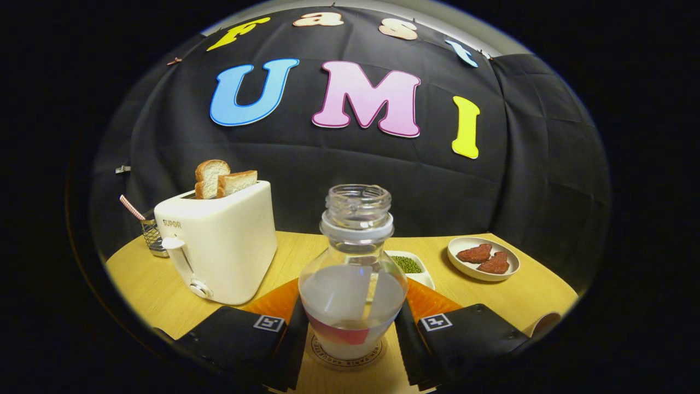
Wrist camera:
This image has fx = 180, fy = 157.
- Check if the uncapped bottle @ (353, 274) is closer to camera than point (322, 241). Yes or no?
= Yes
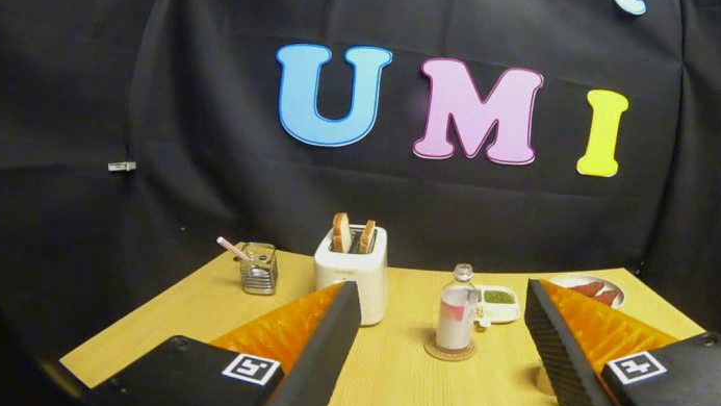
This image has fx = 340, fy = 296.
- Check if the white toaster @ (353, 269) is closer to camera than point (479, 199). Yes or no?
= Yes
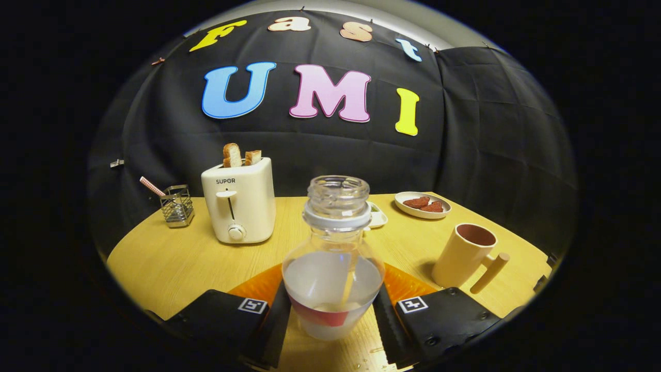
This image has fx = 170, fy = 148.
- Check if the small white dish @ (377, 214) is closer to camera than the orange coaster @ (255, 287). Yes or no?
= No
